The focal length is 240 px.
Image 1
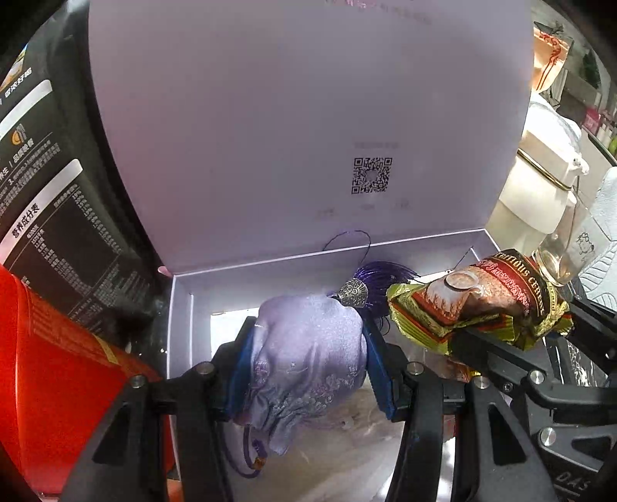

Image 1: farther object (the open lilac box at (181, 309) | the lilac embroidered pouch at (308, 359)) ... open lilac box
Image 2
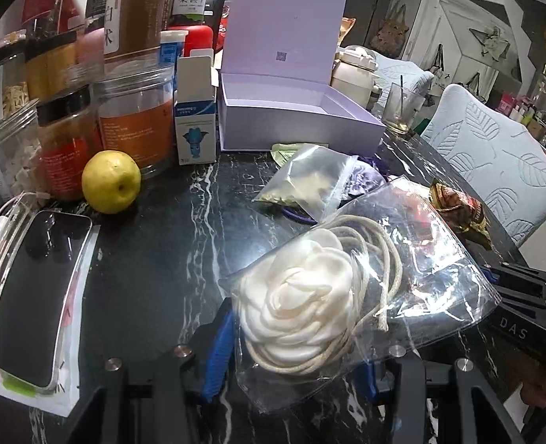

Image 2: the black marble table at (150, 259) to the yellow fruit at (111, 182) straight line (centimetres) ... 6.9
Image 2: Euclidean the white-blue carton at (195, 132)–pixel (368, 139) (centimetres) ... 23.0
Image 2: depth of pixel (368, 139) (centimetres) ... 31.1
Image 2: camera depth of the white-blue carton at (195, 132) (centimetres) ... 22.8
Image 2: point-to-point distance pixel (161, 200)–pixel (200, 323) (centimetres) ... 12.4
